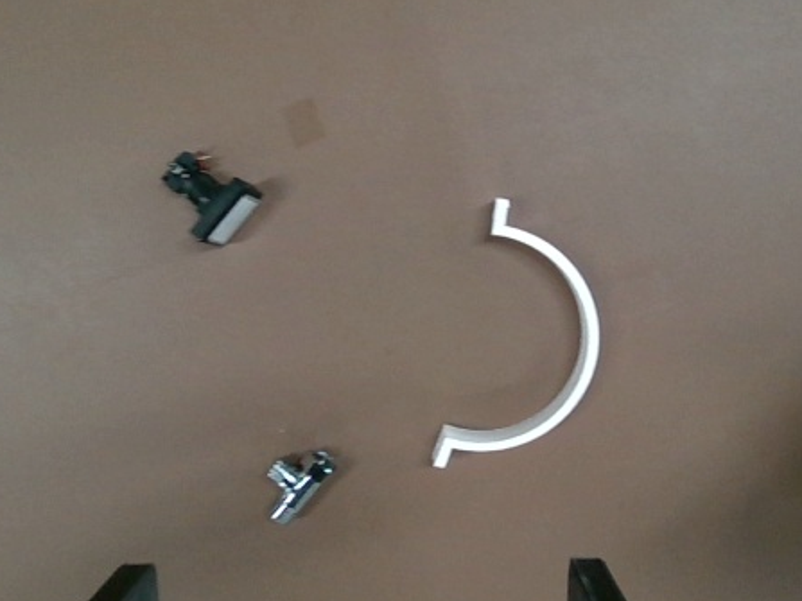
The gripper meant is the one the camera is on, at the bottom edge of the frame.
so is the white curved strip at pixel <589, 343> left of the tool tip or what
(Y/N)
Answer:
N
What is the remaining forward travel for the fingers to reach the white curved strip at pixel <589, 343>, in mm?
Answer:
Around 320 mm
